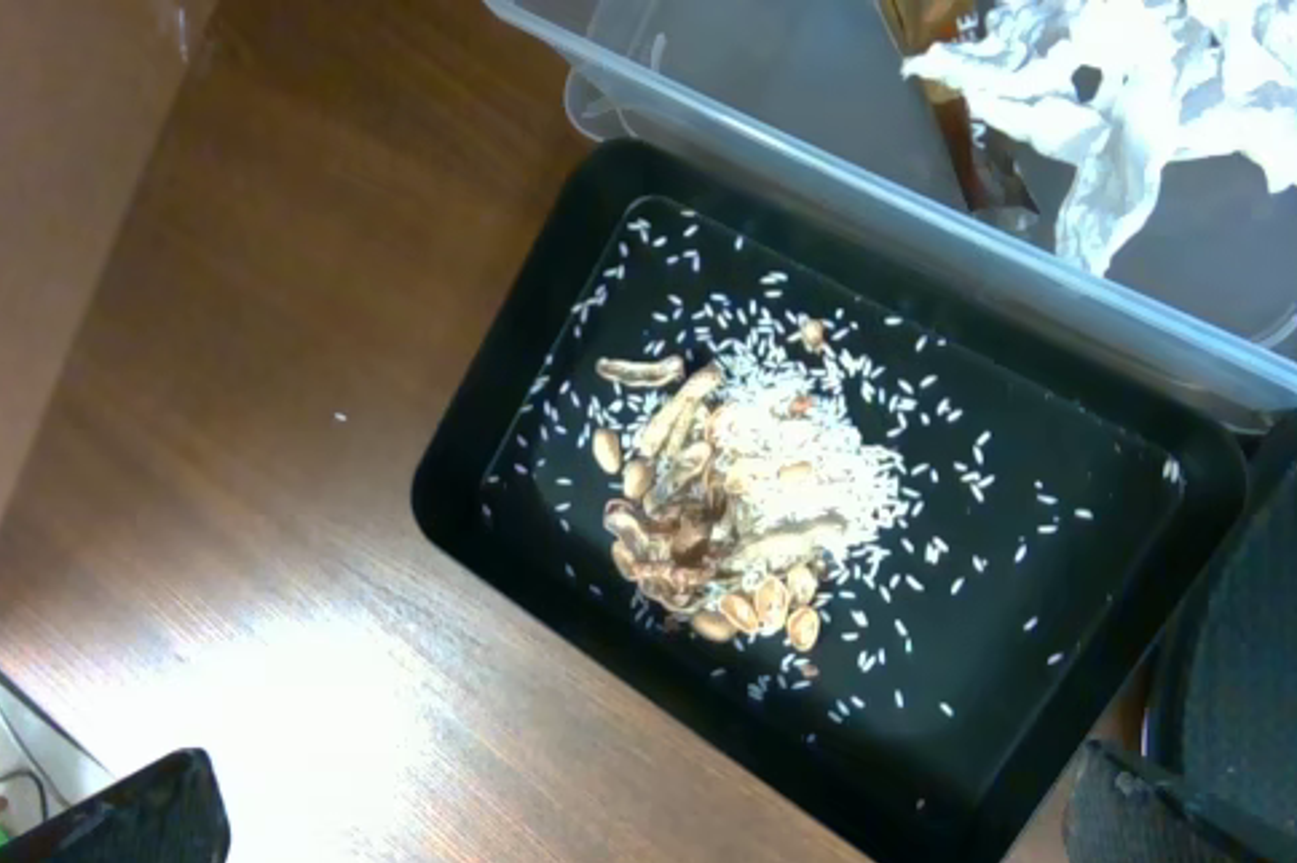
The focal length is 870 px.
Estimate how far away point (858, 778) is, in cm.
34.7
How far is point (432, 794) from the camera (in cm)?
41.8
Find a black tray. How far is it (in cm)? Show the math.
Location: (923, 775)
Edges: (515, 288), (1115, 688)
Apparent size = √((1115 - 515)² + (688 - 288)²) = 721 px
Physical size ≈ 28.1 cm
Distance = focal length × physical size / apparent size = 870 × 28.1 / 721 = 33.9 cm
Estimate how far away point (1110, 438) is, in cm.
32.0
